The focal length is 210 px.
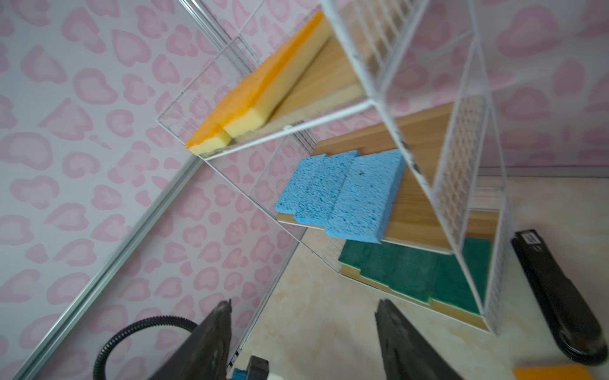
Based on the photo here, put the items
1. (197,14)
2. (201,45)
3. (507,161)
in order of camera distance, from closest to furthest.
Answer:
(507,161)
(197,14)
(201,45)

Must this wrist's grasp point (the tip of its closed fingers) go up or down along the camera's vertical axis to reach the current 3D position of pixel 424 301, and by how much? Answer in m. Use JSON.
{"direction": "down", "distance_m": 0.127}

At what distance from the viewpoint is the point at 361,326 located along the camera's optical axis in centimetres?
43.8

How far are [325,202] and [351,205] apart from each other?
4.8 centimetres

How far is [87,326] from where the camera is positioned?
1.597 feet

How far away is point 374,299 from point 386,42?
1.508ft

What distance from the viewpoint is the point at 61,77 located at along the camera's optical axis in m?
0.437

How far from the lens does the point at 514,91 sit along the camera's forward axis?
341mm

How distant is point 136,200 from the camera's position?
1.715ft

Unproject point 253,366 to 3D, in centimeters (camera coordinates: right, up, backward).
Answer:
(-6.2, -20.6, -26.7)

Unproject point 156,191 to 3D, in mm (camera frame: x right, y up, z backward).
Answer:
(-375, 0, -545)

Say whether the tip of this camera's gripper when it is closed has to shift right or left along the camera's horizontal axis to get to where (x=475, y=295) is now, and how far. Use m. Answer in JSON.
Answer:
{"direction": "right", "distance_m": 0.187}

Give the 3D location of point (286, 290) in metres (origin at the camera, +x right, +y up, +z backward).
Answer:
(-0.047, -0.273, -0.627)

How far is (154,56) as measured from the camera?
521mm

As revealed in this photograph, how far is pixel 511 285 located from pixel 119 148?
805 mm

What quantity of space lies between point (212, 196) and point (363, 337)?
1.660 ft

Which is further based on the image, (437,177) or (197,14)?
(197,14)

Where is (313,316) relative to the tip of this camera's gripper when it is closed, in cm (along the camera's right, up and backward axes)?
(2.7, -23.6, -42.8)

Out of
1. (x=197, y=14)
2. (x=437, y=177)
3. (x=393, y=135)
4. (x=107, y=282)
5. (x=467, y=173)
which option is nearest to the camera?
(x=393, y=135)

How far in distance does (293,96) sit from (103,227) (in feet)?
1.906

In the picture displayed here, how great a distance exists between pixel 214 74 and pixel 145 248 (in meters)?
0.475

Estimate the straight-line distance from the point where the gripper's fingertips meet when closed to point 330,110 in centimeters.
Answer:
9.7

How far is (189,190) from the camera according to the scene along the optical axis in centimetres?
58.9

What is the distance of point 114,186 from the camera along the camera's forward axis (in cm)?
49.7

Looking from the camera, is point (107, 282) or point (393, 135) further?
point (107, 282)

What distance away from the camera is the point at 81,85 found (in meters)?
0.454

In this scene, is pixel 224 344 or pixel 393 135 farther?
pixel 393 135
